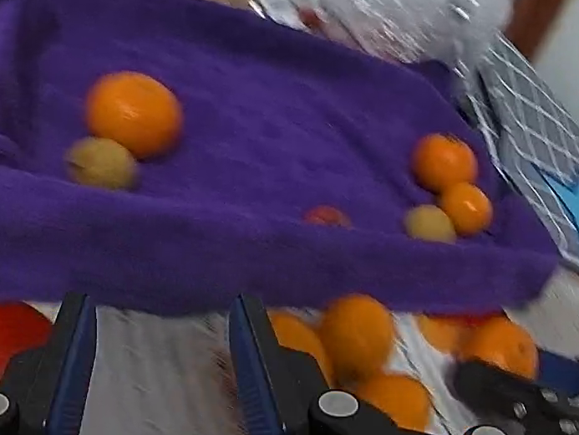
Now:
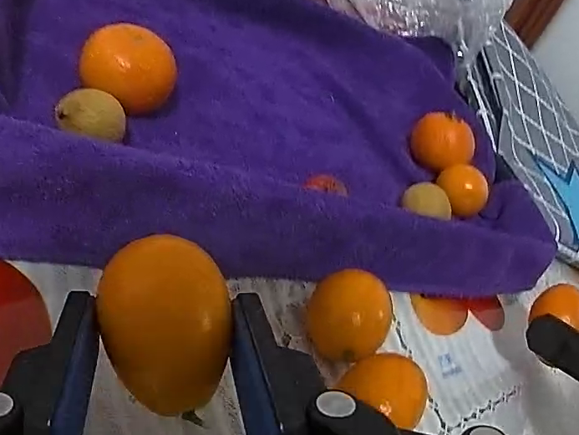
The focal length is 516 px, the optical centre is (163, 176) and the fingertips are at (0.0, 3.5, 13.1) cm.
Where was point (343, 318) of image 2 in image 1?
[348, 340]
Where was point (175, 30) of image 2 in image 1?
[179, 74]
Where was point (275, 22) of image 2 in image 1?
[276, 59]
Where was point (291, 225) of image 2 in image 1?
[295, 257]
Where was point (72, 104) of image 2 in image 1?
[84, 155]
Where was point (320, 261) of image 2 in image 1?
[324, 289]
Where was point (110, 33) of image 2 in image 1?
[115, 81]
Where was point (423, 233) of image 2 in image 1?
[425, 255]
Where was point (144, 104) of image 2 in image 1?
[151, 149]
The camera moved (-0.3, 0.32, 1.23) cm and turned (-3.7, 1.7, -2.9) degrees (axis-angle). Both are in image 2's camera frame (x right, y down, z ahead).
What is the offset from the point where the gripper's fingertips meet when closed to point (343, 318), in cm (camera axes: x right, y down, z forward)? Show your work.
In image 1: (348, 340)
Lens distortion: too large to triangulate
Estimated depth ~ 15.7 cm
Right of the camera ~ 5.9 cm
Down from the camera ~ 4.6 cm
Offset = (right, down, depth) - fingertips = (5.9, 4.6, 15.7) - (0.0, 3.5, 13.1) = (5.9, 1.1, 2.6) cm
Would the fingertips close on that exact spot? no
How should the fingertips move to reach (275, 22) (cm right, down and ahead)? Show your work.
In image 1: (276, 59)
Lens distortion: small
With the camera's turn undone = (276, 59) rotated by (3.7, -1.7, 2.9) degrees = (268, 30)
Disparity in y = 30 - 22 = 8 px, too small to triangulate
Estimated depth ~ 34.0 cm
Right of the camera ~ 7.8 cm
Down from the camera ~ -10.7 cm
Offset = (right, down, depth) - fingertips = (7.8, -10.7, 34.0) - (0.0, 3.5, 13.1) = (7.8, -14.2, 20.9) cm
Would the fingertips close on that exact spot? no
